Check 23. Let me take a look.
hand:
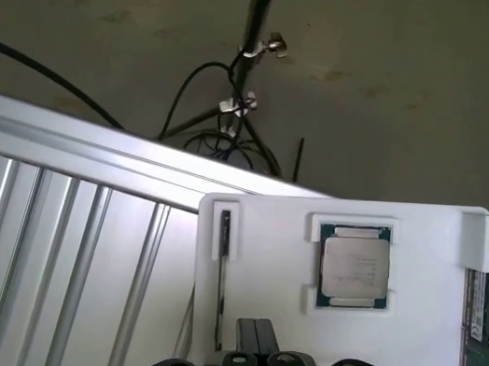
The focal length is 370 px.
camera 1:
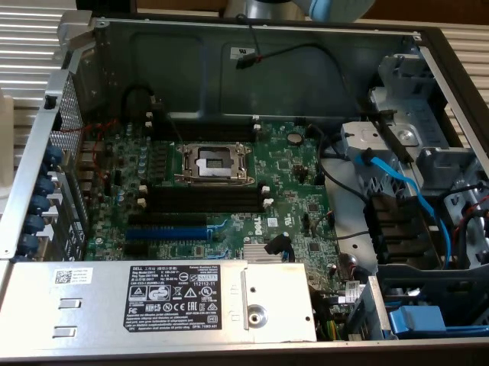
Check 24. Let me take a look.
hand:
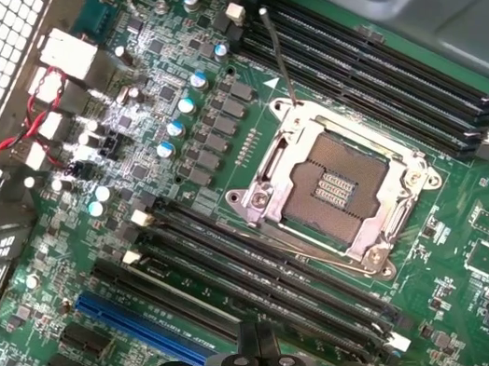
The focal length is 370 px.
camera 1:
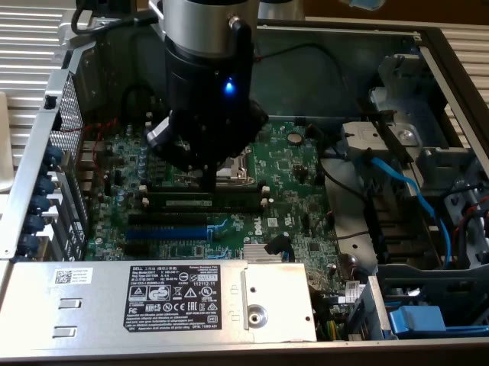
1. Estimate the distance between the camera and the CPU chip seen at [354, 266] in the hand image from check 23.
About 22.9 cm from the camera.
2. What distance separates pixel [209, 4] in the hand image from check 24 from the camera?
Approximately 20.5 cm.
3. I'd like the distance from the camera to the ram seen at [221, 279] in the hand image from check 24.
The camera is 20.1 cm from the ram seen at [221, 279] in the hand image from check 24.
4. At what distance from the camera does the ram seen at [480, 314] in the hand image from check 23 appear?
About 23.4 cm from the camera.
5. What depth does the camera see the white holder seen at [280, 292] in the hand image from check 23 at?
It's 23.8 cm away.
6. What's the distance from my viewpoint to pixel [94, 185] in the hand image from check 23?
Close to 23.7 cm.
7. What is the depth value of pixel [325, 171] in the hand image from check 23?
114.0 cm.
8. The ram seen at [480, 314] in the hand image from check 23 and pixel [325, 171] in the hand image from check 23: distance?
roughly 92.0 cm
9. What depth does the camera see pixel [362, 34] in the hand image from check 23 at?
It's about 117.9 cm away.
